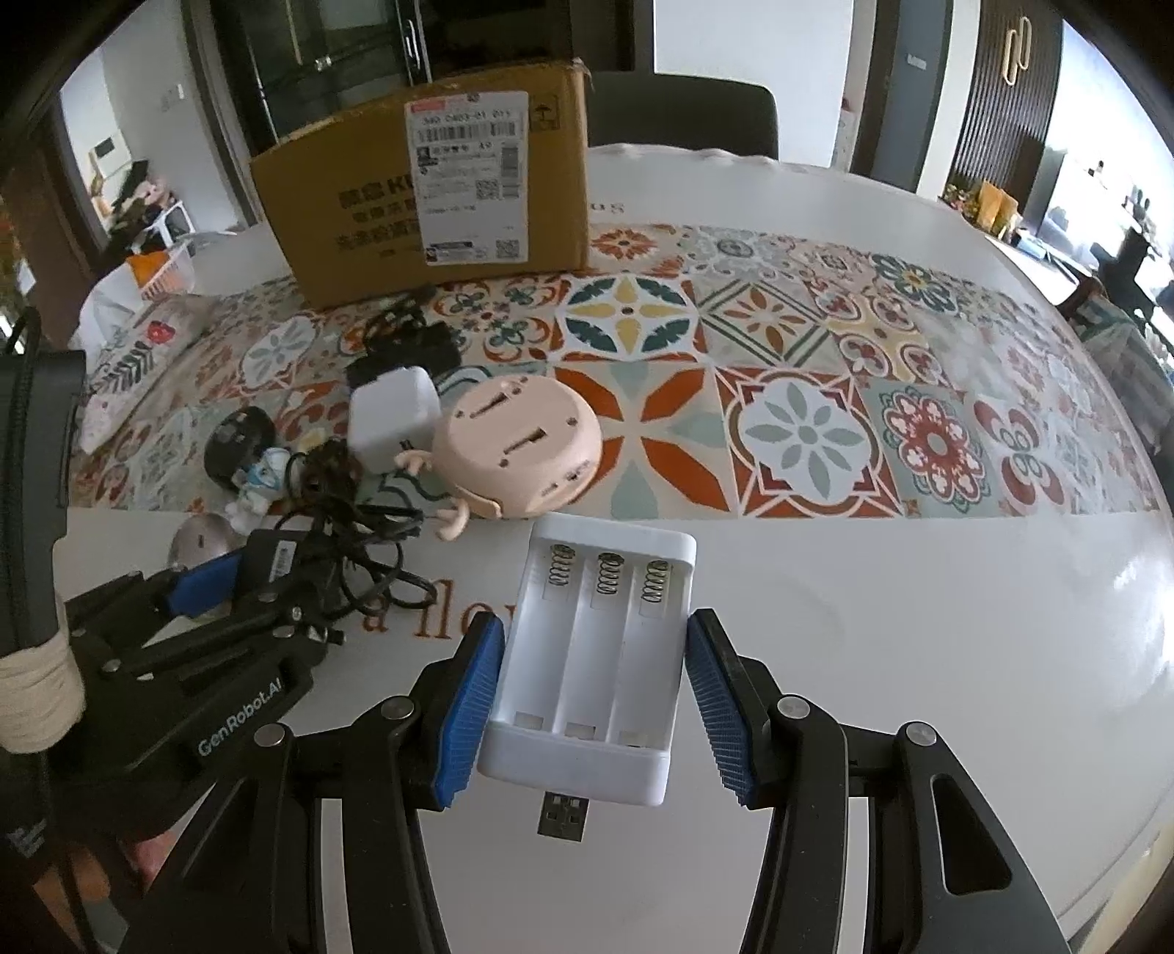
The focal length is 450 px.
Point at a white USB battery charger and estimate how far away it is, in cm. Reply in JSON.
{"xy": [585, 707], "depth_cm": 10.2}
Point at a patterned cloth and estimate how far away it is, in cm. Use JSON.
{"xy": [752, 376], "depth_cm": 23.5}
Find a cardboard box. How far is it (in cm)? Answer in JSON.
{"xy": [486, 190], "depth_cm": 22.9}
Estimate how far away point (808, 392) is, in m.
0.228
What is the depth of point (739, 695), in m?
0.080
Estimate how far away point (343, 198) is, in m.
0.218
